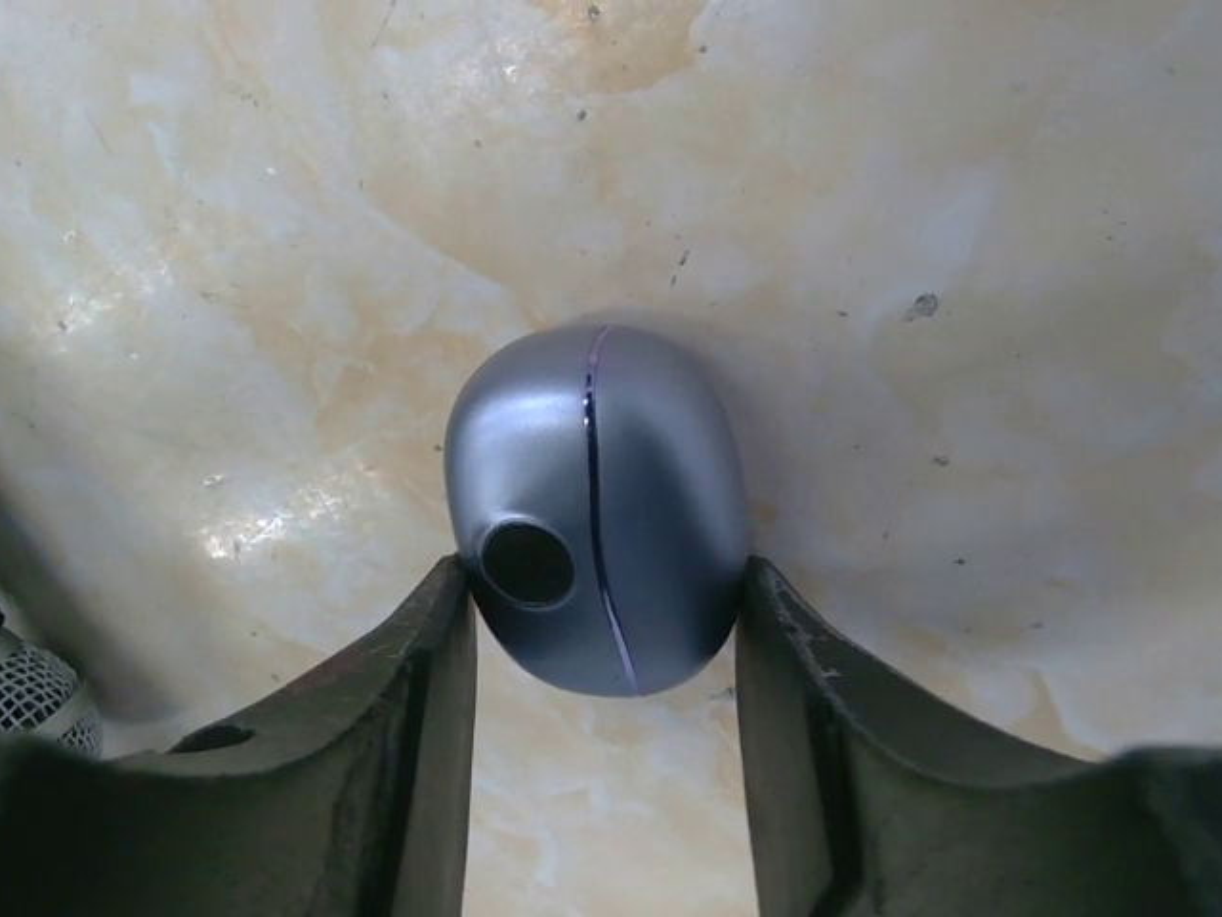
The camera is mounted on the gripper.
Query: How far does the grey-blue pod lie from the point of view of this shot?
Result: 11.9cm
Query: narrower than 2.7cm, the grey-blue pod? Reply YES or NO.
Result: NO
